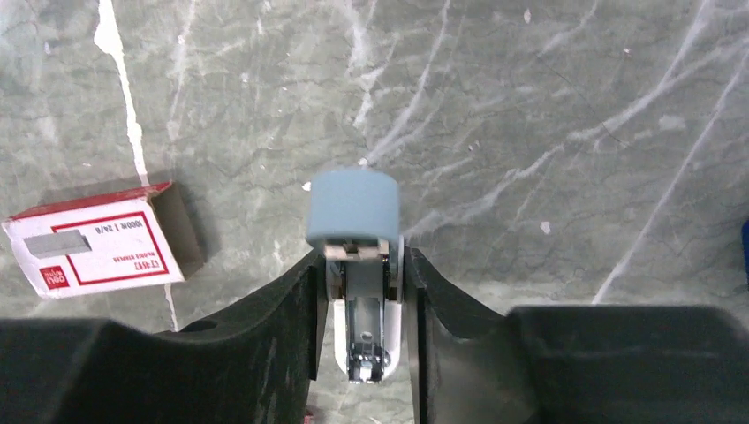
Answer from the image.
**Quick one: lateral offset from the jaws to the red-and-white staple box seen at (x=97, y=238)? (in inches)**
Left by 4.2 inches

